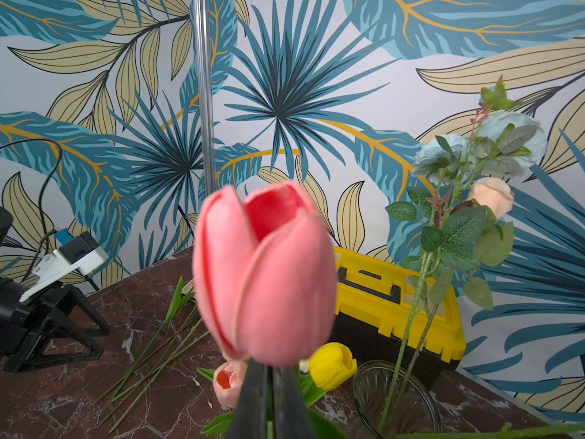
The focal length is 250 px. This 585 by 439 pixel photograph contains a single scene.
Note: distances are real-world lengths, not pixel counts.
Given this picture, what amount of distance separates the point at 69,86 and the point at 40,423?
652 millimetres

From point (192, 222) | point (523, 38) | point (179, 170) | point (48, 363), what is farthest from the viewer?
point (192, 222)

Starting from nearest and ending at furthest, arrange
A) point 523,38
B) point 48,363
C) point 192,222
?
point 48,363 → point 523,38 → point 192,222

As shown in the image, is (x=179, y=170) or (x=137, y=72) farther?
(x=179, y=170)

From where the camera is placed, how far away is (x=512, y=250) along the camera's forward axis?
0.53 metres

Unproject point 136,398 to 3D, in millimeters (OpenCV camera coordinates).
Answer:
(-308, 327, 459)

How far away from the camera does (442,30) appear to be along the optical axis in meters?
0.49

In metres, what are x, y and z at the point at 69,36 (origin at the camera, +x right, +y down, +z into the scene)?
(-0.508, -0.389, 0.505)

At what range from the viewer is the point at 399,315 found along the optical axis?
501mm

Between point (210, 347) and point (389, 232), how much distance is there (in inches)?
20.13

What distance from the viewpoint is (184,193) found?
89.4cm

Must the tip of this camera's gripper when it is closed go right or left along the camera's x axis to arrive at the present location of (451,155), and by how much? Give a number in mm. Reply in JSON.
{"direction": "right", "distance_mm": 203}

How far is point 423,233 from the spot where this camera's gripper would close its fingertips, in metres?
0.29

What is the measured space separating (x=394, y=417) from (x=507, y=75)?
54.4 centimetres

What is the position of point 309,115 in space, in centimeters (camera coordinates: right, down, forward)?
(4.1, -26.4, 67.4)

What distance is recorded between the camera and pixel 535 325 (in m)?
0.55

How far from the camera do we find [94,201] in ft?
2.13

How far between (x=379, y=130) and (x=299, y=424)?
24.31 inches

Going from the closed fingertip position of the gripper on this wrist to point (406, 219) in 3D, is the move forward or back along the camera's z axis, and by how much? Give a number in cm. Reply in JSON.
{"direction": "forward", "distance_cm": 27.1}

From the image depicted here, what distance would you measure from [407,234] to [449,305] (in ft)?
0.55

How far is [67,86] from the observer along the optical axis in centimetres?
52.7

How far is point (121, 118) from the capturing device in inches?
25.34

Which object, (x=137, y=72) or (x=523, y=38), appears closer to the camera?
(x=523, y=38)

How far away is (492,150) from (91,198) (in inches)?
34.41

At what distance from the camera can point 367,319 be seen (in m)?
0.52

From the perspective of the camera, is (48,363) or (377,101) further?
(377,101)

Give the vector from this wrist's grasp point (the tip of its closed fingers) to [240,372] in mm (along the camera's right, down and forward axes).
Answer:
(-35, 69, 107)
